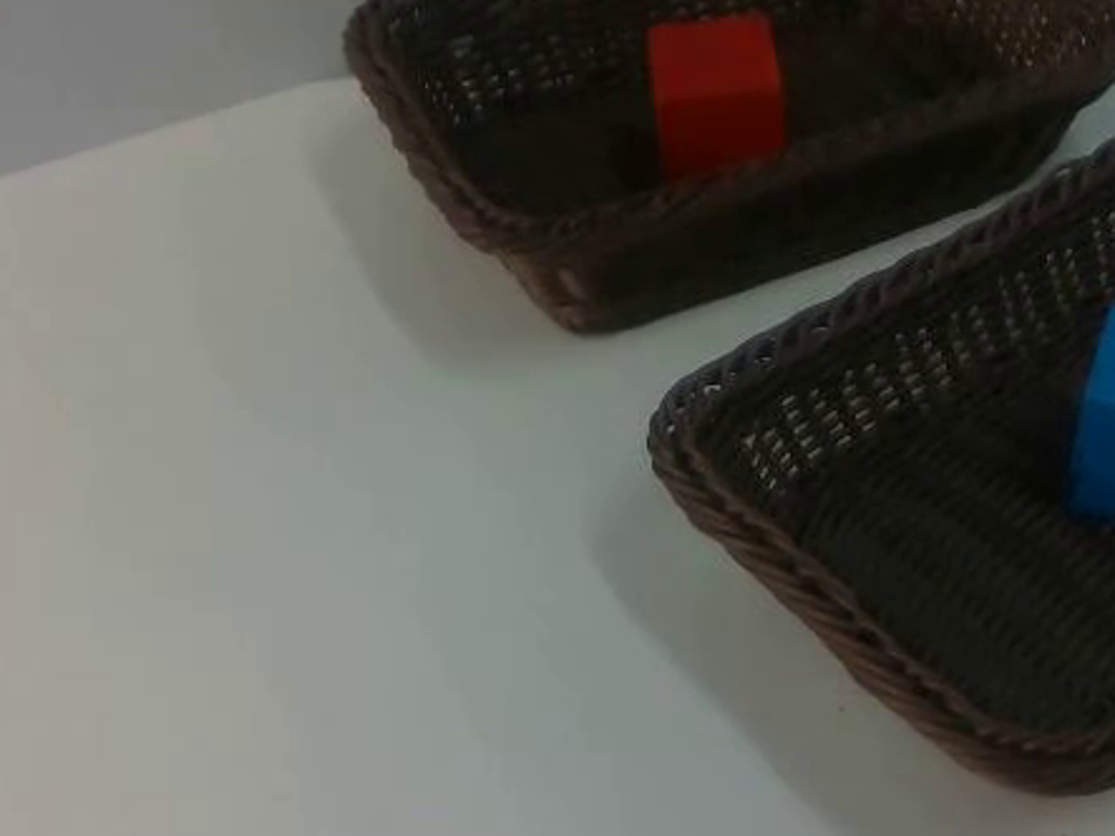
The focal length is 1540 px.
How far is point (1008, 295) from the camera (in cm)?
55.4
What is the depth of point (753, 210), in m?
0.572
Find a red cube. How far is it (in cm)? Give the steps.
Position in the image: (716, 71)
Edge pixels: (654, 103), (782, 88)
Apparent size = √((782 − 654)² + (103 − 88)²) = 129 px
Physical size ≈ 4.9 cm
Depth = focal length × physical size ÷ apparent size = 1540 × 4.9 ÷ 129 = 58.5 cm
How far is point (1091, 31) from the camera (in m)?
0.628
